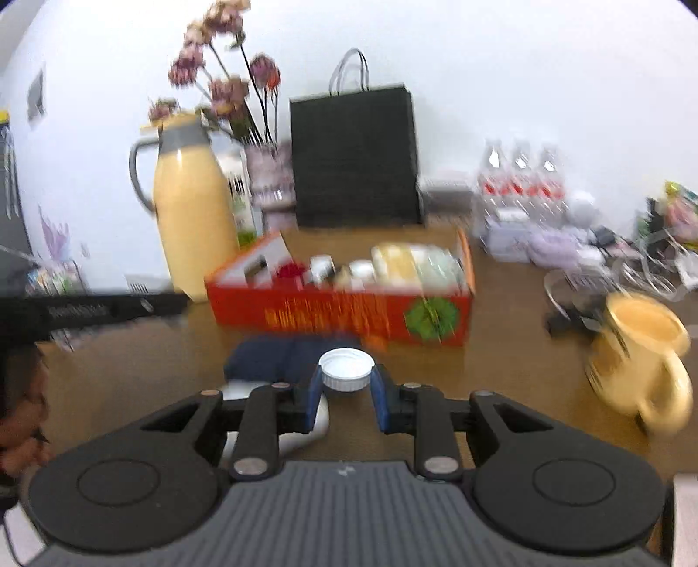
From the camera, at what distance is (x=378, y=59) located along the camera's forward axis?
555mm

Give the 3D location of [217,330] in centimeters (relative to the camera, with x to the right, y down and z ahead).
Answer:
(-17.5, 5.0, 40.5)

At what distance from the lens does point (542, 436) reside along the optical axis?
0.193 ft

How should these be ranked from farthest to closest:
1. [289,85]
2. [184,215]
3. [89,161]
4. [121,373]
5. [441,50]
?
1. [89,161]
2. [289,85]
3. [441,50]
4. [184,215]
5. [121,373]

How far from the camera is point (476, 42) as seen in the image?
47.4 centimetres

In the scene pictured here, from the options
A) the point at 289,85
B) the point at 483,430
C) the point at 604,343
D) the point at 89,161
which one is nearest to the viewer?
the point at 483,430

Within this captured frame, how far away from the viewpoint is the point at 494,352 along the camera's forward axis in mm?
316

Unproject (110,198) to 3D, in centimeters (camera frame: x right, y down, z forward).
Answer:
(-96.0, -37.8, 100.3)

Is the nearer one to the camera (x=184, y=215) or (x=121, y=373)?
(x=121, y=373)

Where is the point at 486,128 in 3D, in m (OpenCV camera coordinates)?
(0.276, -0.332, 0.557)

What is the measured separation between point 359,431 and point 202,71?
33.98 inches

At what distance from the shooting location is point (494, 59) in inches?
18.90

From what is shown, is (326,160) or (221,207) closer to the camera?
(221,207)

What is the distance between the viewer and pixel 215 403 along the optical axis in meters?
0.080

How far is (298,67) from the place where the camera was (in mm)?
607

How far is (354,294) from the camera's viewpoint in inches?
13.06

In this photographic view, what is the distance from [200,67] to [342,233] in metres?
0.445

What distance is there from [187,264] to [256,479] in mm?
494

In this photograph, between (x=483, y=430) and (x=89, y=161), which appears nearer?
(x=483, y=430)

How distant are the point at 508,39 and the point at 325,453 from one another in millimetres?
748

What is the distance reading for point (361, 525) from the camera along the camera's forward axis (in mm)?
42

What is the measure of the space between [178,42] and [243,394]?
3.294 feet

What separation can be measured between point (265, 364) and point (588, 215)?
2.063 feet
